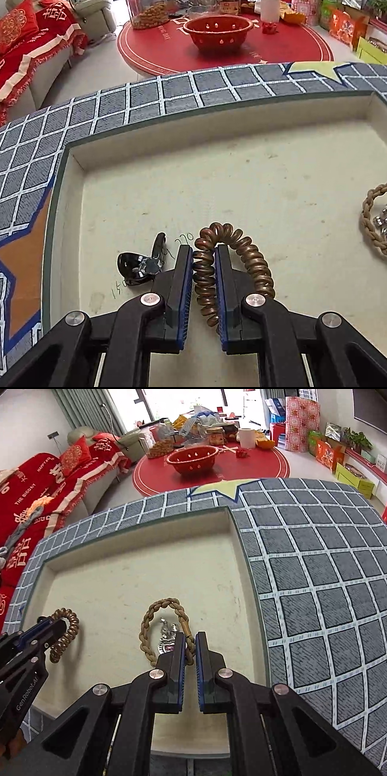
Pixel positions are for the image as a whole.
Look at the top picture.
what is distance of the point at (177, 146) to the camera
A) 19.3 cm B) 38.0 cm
A
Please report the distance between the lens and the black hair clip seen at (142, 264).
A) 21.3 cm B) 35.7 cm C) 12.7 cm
C
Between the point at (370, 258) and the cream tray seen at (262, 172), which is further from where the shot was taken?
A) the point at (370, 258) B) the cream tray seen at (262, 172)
B
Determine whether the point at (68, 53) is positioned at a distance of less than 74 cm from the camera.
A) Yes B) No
B
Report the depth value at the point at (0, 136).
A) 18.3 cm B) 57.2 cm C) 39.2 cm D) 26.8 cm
D
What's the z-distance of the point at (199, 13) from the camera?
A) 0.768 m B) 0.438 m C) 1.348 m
A
